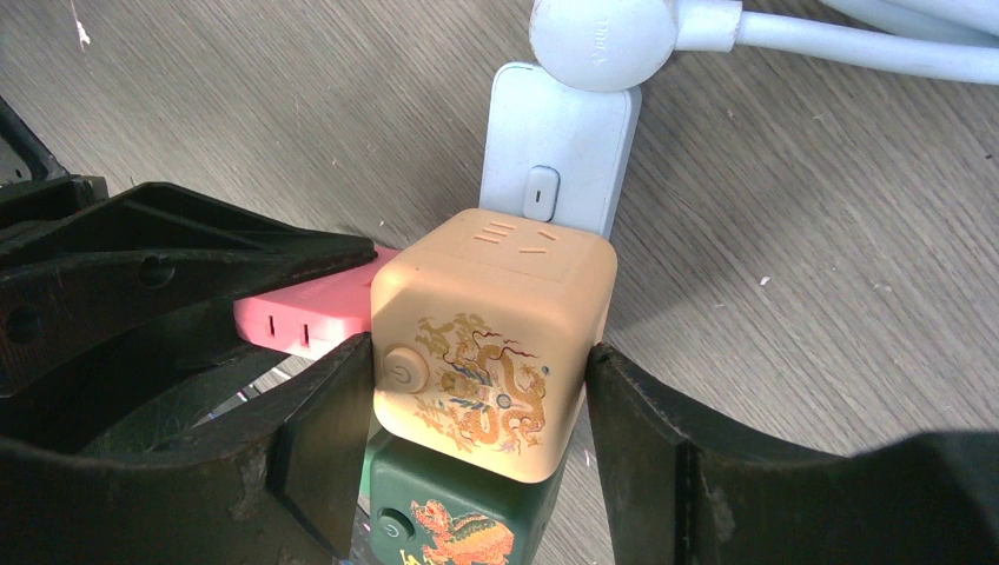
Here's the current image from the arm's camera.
How far is the fingertip position from the dark green socket cube at pixel 456,514, in inches?
2.1 inches
